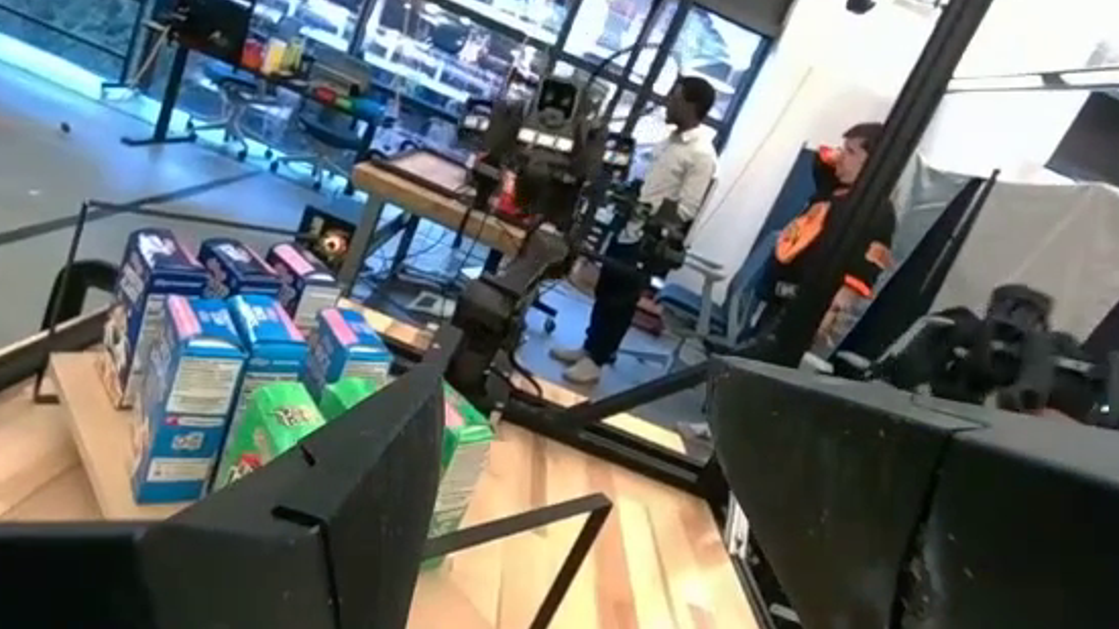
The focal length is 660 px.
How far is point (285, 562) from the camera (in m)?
0.053
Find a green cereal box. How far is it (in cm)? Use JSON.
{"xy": [283, 416], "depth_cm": 37.9}
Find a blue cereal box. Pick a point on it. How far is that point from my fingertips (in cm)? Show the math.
Where the fingertips would meet: at (574, 391), depth ≈ 11.0 cm
Blue cereal box: at (196, 355), depth ≈ 41.9 cm
Forward = object depth - fingertip depth = 41.9 - 11.0 = 30.9 cm
Right of the fingertips ≈ -21.3 cm
Down from the fingertips ≈ 3.1 cm
Total distance = sqrt(forward^2 + right^2 + down^2) = sqrt(30.9^2 + (-21.3)^2 + 3.1^2) = 37.7 cm
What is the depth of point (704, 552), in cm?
77.9
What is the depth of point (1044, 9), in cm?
334.7
